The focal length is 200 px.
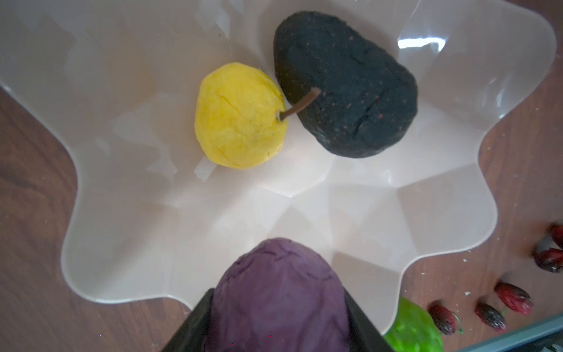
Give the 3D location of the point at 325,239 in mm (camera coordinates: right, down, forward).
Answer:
(38, 43, 157)

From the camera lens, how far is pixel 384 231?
0.147 meters

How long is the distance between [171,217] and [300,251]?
3.80 inches

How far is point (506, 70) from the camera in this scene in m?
0.115

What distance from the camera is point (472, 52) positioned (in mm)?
121

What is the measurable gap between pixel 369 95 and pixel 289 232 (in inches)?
4.21

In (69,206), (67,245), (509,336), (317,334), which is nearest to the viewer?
(317,334)

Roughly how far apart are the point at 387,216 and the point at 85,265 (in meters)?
0.187

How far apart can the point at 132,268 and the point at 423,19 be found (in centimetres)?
22.7

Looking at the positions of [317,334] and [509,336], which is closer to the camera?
[317,334]

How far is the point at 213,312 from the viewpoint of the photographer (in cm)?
7.3

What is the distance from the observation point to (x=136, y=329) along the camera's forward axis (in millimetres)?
188

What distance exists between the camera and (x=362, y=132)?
106 millimetres

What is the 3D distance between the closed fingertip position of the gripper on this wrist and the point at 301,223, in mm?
74

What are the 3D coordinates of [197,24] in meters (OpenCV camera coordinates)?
(-0.047, -0.086, 0.117)

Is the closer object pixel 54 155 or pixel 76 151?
pixel 76 151

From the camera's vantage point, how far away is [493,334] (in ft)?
1.018

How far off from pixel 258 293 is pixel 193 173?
10.1 cm

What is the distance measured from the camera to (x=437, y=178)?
0.460 ft

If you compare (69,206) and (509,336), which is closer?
(69,206)

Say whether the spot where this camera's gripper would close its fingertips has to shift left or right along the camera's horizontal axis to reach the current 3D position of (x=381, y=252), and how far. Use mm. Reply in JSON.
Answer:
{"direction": "right", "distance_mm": 77}

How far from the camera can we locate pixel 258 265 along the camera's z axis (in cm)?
7.5

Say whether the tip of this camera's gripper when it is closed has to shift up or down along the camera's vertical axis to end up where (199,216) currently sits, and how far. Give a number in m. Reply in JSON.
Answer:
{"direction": "up", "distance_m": 0.027}

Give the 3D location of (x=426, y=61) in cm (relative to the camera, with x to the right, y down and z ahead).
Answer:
(10.0, -7.5, 13.3)

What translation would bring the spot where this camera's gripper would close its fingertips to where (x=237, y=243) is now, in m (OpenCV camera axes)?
(-0.030, -0.006, 0.058)

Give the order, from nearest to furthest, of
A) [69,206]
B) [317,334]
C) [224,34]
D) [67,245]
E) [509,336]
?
1. [317,334]
2. [67,245]
3. [224,34]
4. [69,206]
5. [509,336]

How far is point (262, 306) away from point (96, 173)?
0.349 ft
